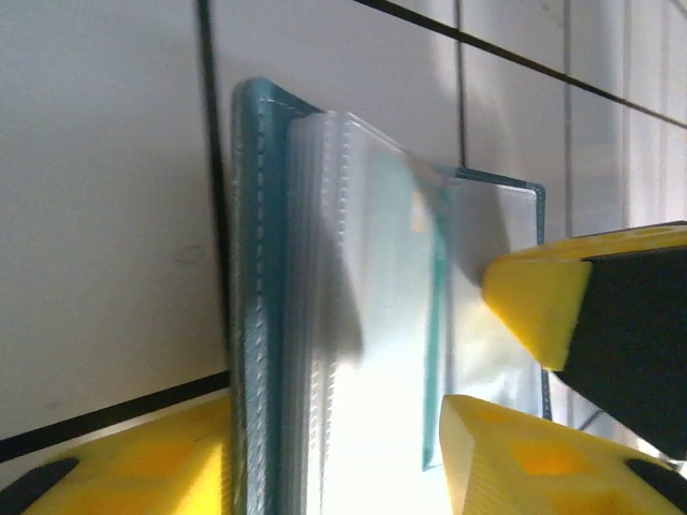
viewer distance to pixel column 481, row 250 ... 5.9 inches
depth of pixel column 91, row 247 ... 3.2 inches
pixel column 89, row 327/pixel column 617, row 40 farther from lens ... Pixel column 617, row 40
pixel column 166, row 498 z distance from camera ... 2.2 inches
nearest pick (pixel column 118, row 366, pixel column 313, row 88) ... Pixel column 118, row 366
